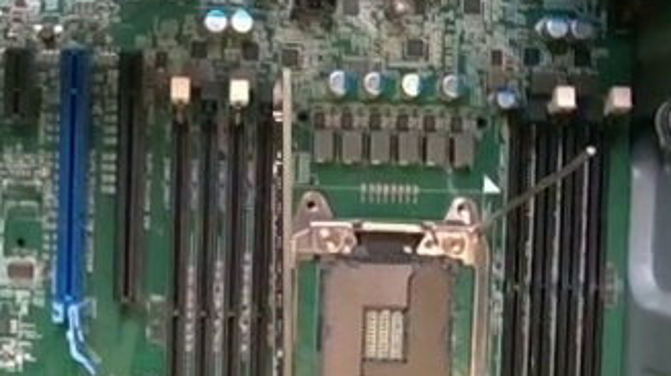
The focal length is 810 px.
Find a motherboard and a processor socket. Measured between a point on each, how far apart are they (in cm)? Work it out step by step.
Motherboard: at (152, 227), depth ≈ 29.8 cm
Processor socket: at (384, 311), depth ≈ 30.0 cm
Gap across the image ≈ 9.1 cm
Depth gap = 30.0 - 29.8 = 0.2 cm
Total distance = √(gap across the image² + depth gap²) = √(9.1² + 0.2²) = 9.1 cm
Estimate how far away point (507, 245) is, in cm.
30.0
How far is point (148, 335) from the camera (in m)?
0.298
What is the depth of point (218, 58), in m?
0.297
